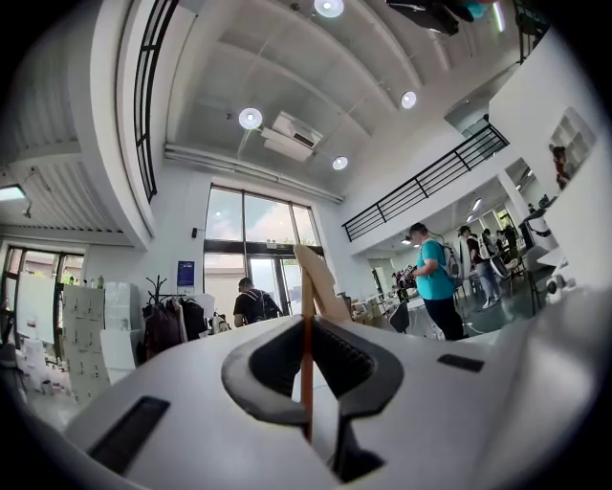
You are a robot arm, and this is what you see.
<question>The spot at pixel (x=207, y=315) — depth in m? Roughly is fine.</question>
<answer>The camera is 2.0 metres from the spot at pixel (x=207, y=315).</answer>
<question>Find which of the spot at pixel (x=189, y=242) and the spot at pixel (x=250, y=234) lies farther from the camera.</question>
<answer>the spot at pixel (x=250, y=234)</answer>
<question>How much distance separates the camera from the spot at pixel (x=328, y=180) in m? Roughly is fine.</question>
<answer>I'd estimate 6.2 metres.</answer>
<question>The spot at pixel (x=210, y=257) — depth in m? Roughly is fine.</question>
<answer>2.8 metres from the camera.</answer>
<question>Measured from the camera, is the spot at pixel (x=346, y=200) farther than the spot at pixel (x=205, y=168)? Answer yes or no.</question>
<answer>yes</answer>
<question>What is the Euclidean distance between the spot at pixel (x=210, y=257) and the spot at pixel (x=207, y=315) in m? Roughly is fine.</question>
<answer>Estimated: 1.3 metres.</answer>
